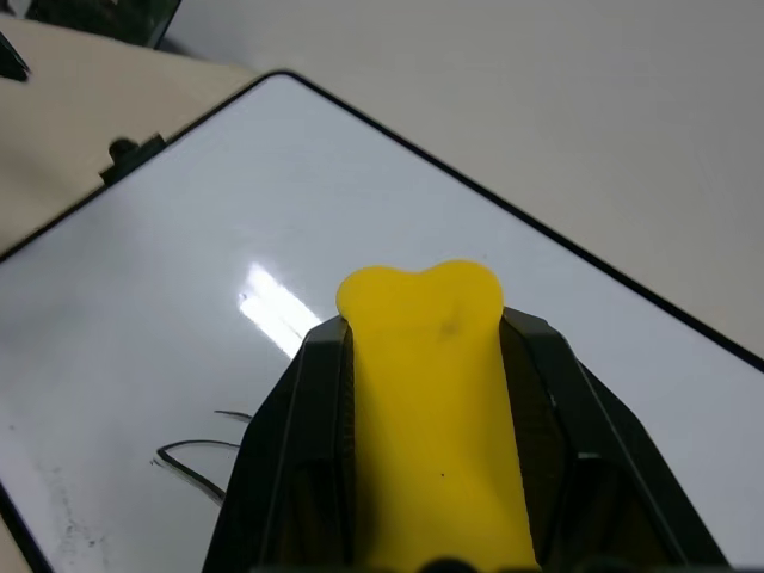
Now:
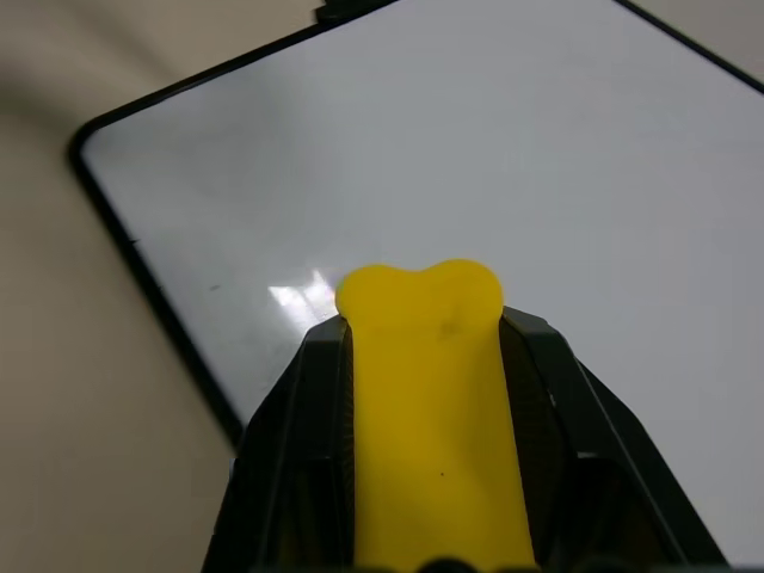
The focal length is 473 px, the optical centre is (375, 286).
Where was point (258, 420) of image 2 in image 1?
on the gripper
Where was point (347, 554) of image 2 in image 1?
on the gripper
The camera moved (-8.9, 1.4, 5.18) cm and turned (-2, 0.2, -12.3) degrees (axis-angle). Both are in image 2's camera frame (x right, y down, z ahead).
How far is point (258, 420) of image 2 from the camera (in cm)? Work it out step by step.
Match in image 1: it moves with the camera, so can't triangulate
Depth ≈ 6.7 cm
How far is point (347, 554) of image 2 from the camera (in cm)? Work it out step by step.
Match in image 1: it moves with the camera, so can't triangulate
Depth ≈ 6.8 cm
